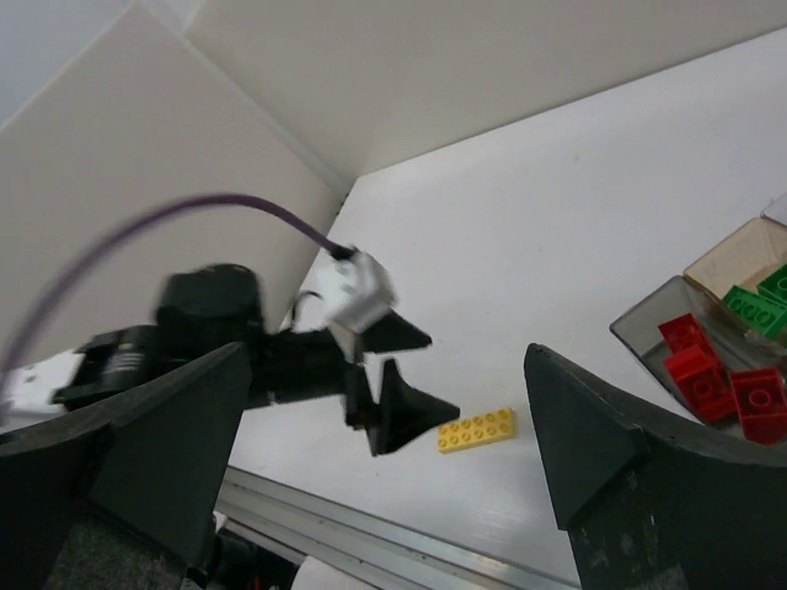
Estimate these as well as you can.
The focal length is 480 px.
Turning the camera which way, left or right, would succeed in moving the long green brick at column 764, row 314 toward the centre of the frame?

right

Which sideways nudge to the red lego at column 695, row 374 is the risky one with the yellow lego at column 493, row 427 nearby, left or right from the camera's view?

left

If you cut the photo in half but wanted to keep the long green brick at column 764, row 314, which half would you keep, right or left?

right

If a laser dot intended for the yellow lego at column 493, row 427 fell on the red lego at column 695, row 374, would the dot be off to the right or left of where it should be?

right

